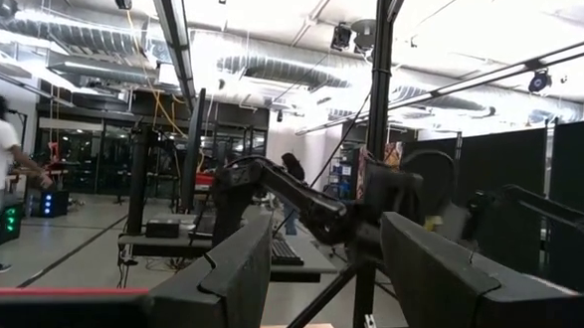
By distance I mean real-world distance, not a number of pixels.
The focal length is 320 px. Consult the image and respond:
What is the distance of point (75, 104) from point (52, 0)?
2166 mm

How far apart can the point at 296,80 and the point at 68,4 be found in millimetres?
2894

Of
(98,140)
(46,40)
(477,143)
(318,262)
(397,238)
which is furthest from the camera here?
(98,140)

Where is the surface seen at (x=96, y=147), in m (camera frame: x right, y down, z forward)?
(-3.374, -0.282, 5.528)

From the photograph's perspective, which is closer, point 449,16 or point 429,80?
point 449,16

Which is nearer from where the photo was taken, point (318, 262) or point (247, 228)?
point (247, 228)

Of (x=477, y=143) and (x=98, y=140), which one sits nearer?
(x=477, y=143)

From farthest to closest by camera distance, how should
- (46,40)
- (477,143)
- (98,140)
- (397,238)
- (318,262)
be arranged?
(98,140) > (46,40) > (477,143) > (318,262) > (397,238)

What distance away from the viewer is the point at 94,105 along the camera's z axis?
553.5 cm

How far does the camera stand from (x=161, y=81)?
5.057 m

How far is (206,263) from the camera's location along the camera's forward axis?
6.9 centimetres

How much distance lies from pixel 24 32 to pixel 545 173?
18.151 feet

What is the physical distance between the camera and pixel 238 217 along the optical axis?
2.181 feet

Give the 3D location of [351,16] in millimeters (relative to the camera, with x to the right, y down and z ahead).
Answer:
(673, -1663, 3619)

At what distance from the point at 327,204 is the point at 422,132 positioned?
18.124 ft

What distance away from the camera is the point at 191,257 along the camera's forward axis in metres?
1.132

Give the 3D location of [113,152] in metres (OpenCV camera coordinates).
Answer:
(-3.110, -0.199, 5.613)

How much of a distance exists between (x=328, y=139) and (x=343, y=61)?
2003 mm

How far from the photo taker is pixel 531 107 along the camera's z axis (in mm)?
4839

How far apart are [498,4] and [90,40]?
15.206 ft

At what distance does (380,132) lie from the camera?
76.6cm

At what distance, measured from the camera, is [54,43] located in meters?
4.153

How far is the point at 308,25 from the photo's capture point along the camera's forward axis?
381.8 centimetres
